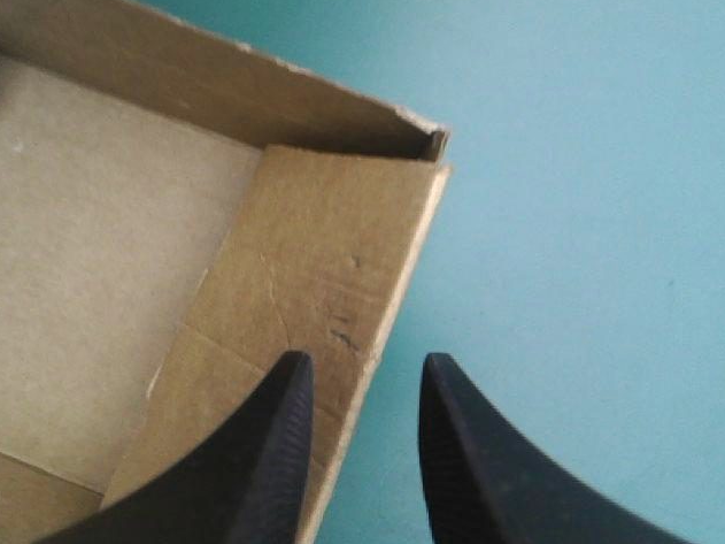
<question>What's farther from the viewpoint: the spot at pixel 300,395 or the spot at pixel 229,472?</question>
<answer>spot at pixel 300,395</answer>
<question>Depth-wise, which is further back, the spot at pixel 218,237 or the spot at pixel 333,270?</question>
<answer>spot at pixel 218,237</answer>
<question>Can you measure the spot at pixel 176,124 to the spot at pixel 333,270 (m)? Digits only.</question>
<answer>0.143</answer>
